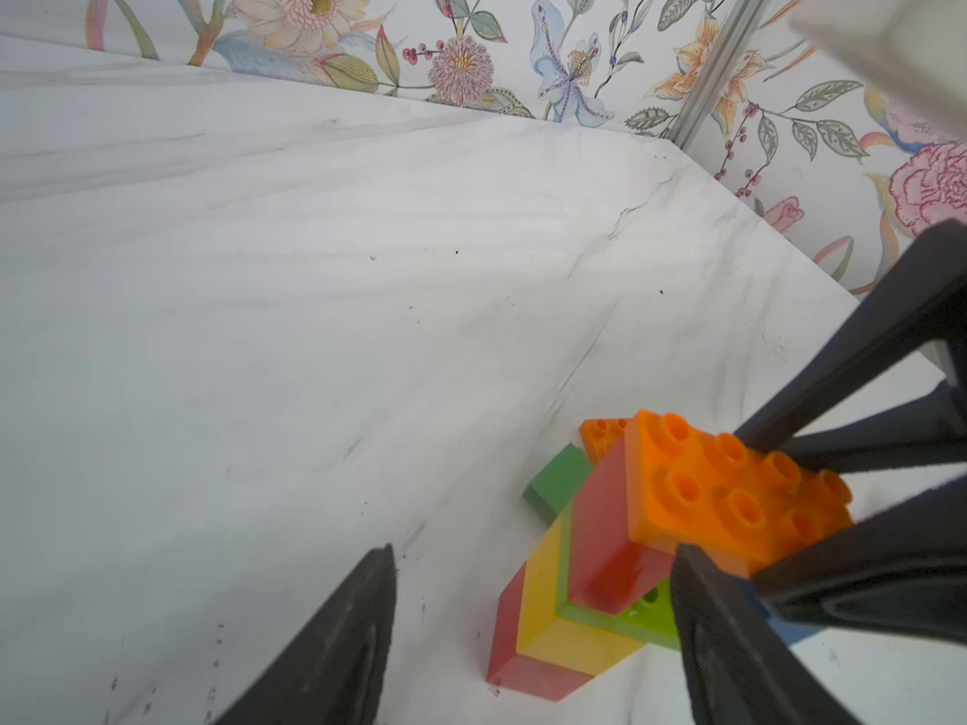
In the image, the sideways direction away from the orange top brick located at (724, 498) for the gripper is left.
For the yellow brick located at (584, 649) versus the orange top brick located at (724, 498) in the camera frame, the vertical direction is down.
